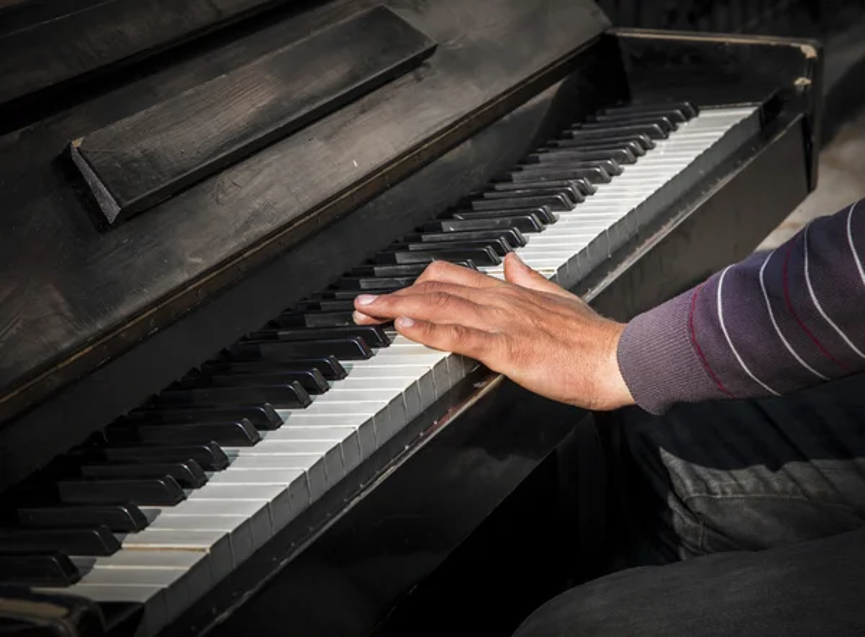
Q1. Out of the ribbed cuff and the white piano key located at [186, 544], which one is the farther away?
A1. the ribbed cuff

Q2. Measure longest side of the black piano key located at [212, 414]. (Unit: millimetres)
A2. around 90 millimeters

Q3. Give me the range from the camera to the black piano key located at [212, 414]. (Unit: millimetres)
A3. around 1075 millimeters

